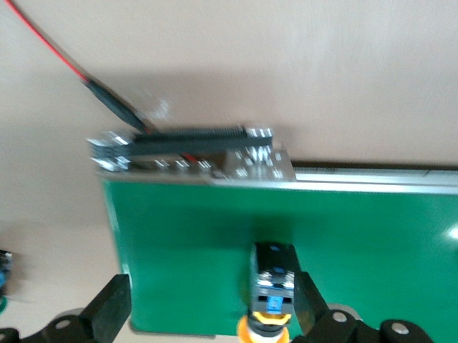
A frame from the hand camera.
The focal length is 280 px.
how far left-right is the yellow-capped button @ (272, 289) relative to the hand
From here, 1.4 inches to the right.

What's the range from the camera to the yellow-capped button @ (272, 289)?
About 6.7 inches.

